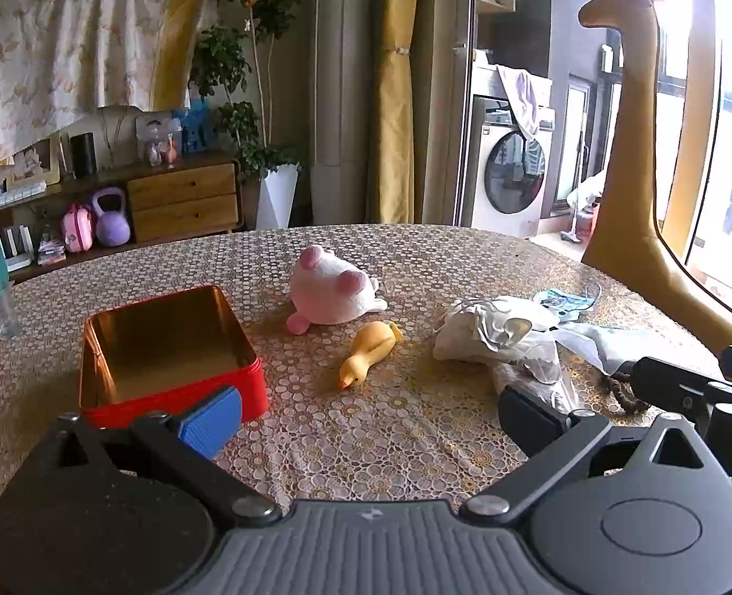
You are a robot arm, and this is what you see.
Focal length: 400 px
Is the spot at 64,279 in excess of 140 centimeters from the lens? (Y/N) N
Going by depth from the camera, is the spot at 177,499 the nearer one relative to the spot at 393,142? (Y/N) Y
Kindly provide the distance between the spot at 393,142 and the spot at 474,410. Best guess: 154.5 centimeters.
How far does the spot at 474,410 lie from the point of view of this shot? Around 38.1 centimeters.
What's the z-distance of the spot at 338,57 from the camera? 158.6 centimeters or so.
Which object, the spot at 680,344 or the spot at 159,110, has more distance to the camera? The spot at 159,110, I'd say.
